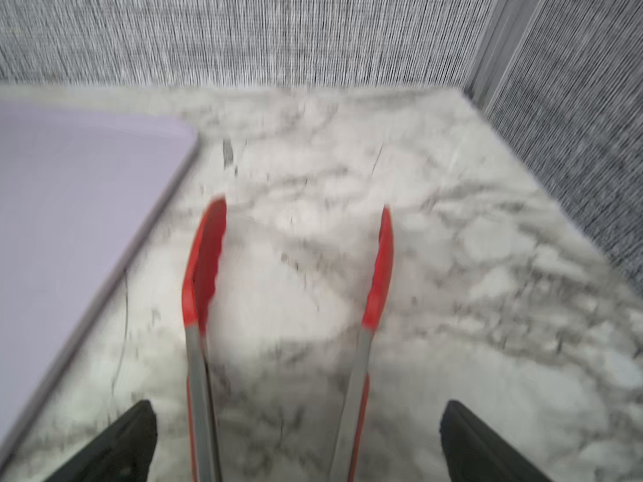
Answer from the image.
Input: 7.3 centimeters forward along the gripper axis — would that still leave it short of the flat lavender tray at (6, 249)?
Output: Yes
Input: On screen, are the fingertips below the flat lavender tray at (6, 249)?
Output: Yes
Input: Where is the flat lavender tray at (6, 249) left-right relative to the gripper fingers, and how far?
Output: Left by 19.9 centimeters
